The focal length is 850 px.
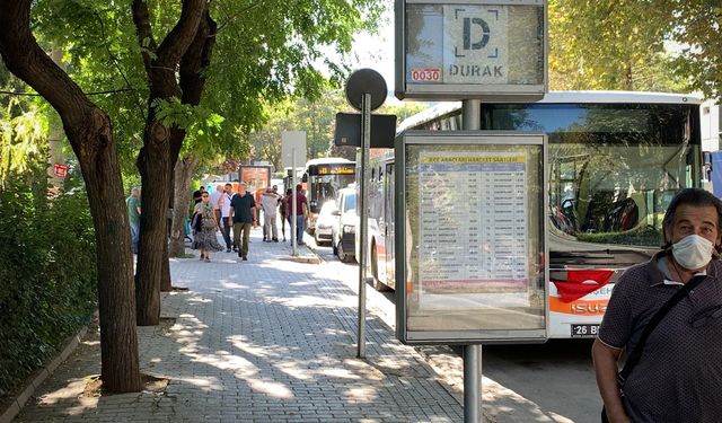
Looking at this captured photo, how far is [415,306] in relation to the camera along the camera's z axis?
4367 mm

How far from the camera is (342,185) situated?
3622 cm

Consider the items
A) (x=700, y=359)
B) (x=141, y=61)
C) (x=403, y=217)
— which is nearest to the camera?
(x=700, y=359)

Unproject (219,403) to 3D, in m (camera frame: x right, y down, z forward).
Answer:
(-1.15, 1.56, 6.92)

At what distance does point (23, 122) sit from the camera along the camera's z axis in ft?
48.3

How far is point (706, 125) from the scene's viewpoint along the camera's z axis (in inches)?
1332

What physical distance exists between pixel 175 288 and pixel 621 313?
12.6m

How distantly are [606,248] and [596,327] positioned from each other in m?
0.86

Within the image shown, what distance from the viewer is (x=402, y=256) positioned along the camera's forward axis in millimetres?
4320

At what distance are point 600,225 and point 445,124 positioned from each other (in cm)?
240

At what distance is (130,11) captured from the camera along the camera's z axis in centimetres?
1134

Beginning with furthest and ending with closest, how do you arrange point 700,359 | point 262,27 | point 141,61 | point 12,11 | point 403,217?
point 262,27, point 141,61, point 12,11, point 403,217, point 700,359

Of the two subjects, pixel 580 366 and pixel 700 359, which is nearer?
pixel 700 359

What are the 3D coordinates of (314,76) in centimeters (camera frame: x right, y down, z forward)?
(-83, -240, 1509)

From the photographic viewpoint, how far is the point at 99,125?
6.71 m

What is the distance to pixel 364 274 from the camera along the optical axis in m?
9.27

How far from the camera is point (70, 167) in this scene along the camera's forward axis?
1362cm

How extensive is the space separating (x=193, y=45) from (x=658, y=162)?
21.6 feet

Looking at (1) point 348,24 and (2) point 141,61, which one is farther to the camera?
(1) point 348,24

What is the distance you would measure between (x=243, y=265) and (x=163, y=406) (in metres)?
14.1

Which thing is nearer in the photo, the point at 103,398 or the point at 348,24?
the point at 103,398

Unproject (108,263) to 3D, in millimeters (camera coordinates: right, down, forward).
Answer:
(-2072, 426, 6980)

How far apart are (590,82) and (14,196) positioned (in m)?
16.5
